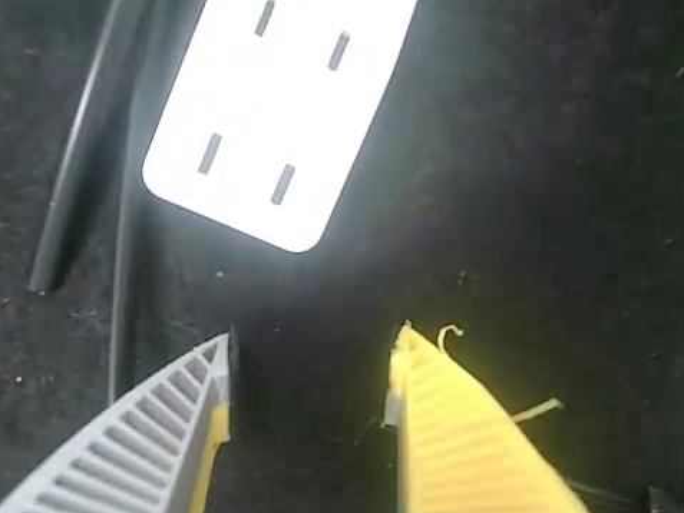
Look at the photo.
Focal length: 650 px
what is distance of the spot at pixel [425, 202] to the camera
Reply in plain English.
Somewhere near 0.126 m.

Tell me the distance from the camera to the spot at pixel [407, 187]. Reply in plain English.
The camera is 0.125 m from the spot at pixel [407, 187].

Is it more than 0.2 m from the camera to the spot at pixel [402, 63]? Write 1 for yes and 0 for no.
0

The spot at pixel [413, 33] — depth? Reply in plain English.
That's 0.120 m.

